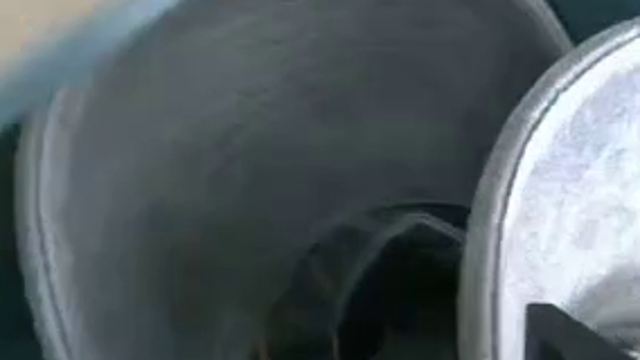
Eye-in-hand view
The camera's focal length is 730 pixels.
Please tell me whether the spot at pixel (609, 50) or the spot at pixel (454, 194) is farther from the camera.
spot at pixel (454, 194)
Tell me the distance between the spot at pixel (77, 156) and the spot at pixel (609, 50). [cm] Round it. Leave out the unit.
9
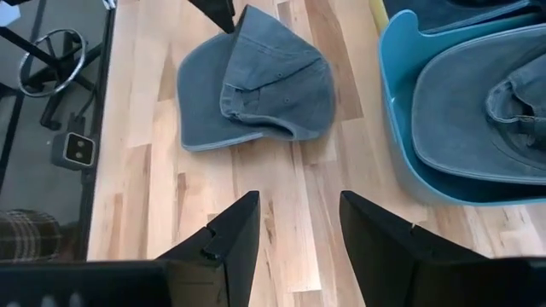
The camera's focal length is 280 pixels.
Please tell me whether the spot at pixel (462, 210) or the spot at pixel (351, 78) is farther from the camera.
spot at pixel (351, 78)
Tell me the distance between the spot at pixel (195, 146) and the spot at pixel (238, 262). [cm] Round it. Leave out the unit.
31
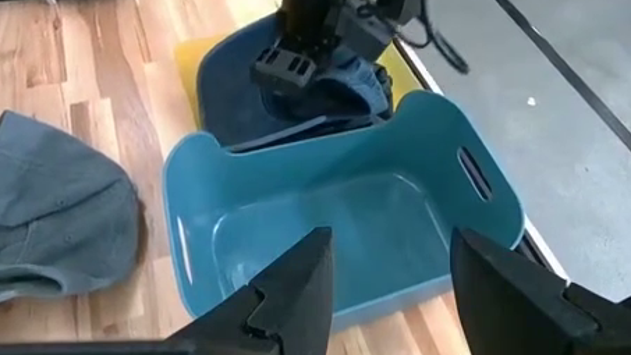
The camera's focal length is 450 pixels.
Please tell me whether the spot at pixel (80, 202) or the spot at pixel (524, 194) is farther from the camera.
spot at pixel (524, 194)
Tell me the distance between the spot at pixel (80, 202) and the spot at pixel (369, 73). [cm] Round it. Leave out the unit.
32
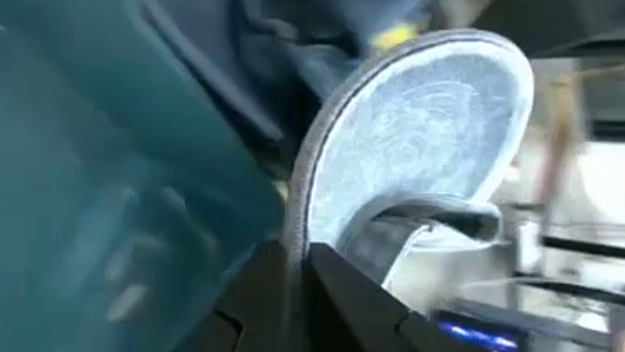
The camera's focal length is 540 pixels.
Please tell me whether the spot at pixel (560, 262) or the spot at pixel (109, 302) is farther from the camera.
spot at pixel (560, 262)
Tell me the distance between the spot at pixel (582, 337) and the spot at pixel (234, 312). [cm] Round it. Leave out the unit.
316
